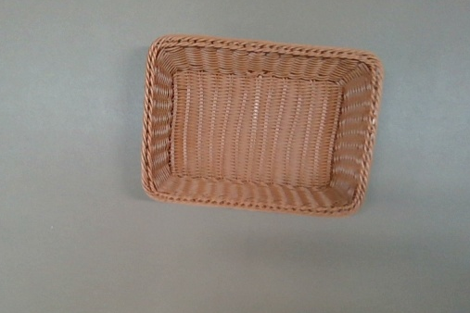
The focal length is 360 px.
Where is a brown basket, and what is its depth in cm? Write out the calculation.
Location: (258, 47)
Edge pixels: (143, 115), (374, 136)
Apparent size = √((374 - 143)² + (136 - 115)²) = 232 px
Real size ≈ 34.5 cm
Depth = focal length × real size / apparent size = 360 × 34.5 / 232 = 53.5 cm
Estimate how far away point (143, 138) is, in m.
0.540
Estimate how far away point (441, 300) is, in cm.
64.7
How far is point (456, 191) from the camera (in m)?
0.609
